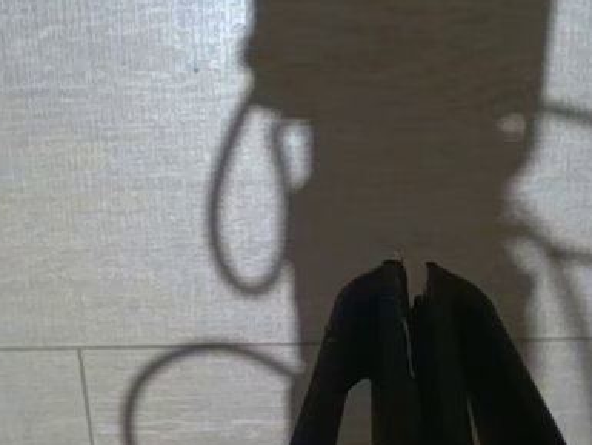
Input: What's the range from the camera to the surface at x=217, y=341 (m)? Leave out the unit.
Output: 0.498
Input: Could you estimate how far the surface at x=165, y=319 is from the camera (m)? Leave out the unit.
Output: 0.496
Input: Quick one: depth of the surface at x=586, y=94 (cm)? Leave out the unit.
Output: 45.8
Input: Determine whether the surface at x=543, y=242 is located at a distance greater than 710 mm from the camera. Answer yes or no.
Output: no
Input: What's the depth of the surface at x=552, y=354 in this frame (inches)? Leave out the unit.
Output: 19.4
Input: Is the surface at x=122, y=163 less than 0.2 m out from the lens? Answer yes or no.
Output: no
